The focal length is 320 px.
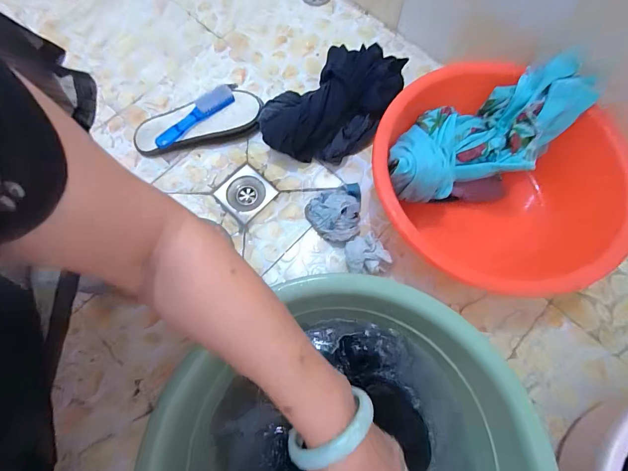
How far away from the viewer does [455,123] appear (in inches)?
21.68

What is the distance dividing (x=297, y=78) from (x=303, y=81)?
0.015m

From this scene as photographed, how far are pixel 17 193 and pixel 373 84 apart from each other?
0.589 metres

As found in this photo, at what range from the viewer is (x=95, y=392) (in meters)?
0.527

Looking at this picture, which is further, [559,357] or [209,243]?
[559,357]

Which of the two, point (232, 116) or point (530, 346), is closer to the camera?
point (530, 346)

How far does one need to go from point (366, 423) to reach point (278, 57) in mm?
739

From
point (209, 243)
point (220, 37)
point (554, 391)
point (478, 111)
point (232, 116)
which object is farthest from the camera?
point (220, 37)

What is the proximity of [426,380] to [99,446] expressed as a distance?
0.515 m

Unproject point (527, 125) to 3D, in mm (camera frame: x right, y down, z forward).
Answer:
(343, -177, 517)

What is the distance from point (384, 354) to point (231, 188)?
1.391 feet

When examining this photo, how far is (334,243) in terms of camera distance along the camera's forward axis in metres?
0.594

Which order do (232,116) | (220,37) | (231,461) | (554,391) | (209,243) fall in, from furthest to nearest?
(220,37)
(232,116)
(554,391)
(231,461)
(209,243)

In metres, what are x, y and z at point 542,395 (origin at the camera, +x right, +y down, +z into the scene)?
(0.361, 0.253, 0.507)

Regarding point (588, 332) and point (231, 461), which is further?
point (588, 332)

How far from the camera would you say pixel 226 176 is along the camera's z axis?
0.651 metres

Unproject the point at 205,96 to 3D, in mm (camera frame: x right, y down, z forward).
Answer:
(-217, -277, 642)

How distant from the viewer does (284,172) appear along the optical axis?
649 millimetres

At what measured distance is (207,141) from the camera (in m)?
0.649

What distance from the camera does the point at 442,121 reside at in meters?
0.535

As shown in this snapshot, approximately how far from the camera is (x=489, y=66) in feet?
1.784

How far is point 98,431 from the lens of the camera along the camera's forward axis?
1.688 feet

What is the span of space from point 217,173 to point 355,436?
541mm
